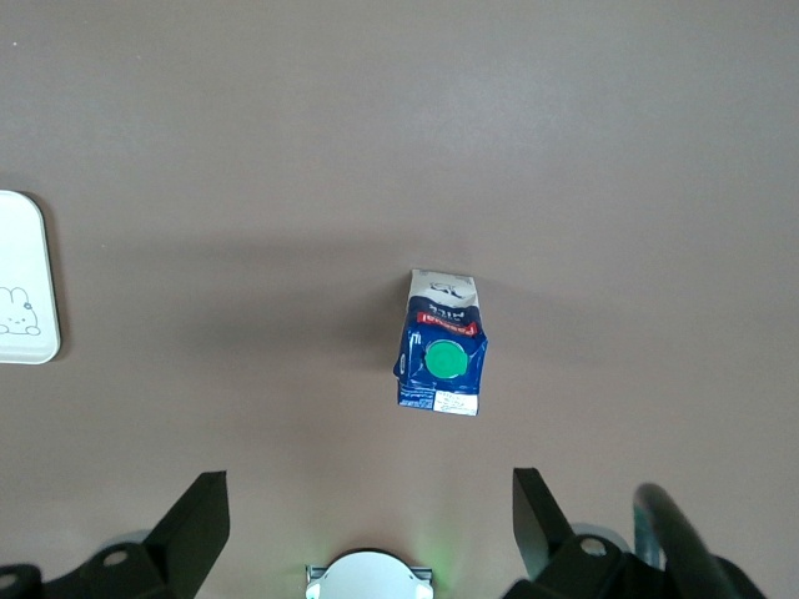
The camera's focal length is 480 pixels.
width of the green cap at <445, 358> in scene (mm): 35
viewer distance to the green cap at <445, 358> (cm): 40.3
